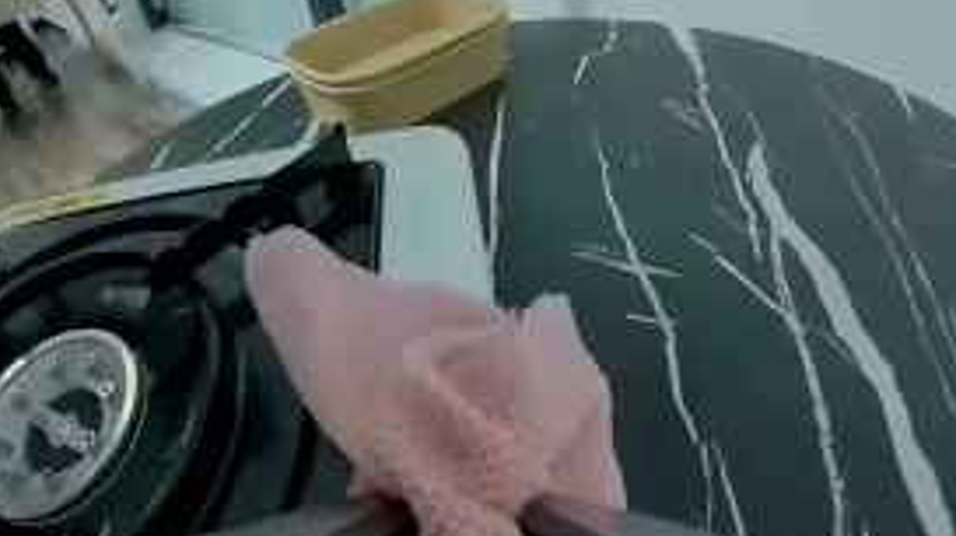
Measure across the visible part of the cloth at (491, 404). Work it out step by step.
True span ≈ 5.4 cm
Edge pixels: (353, 469), (595, 357)
Span in pixels = √((595 − 353)² + (469 − 357)²) = 267 px
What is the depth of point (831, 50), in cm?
57.1
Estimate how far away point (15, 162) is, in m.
2.045
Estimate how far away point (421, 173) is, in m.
0.201
